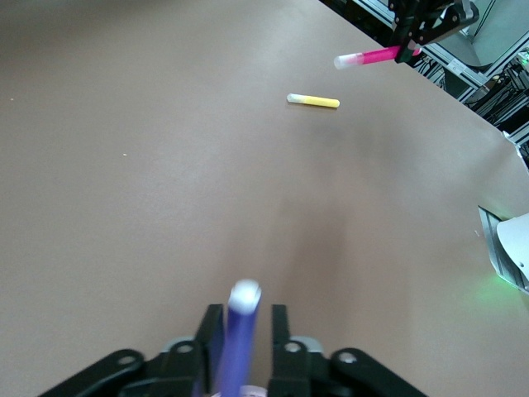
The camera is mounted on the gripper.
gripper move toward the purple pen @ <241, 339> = left: 0.4cm / down: 1.5cm / forward: 1.1cm
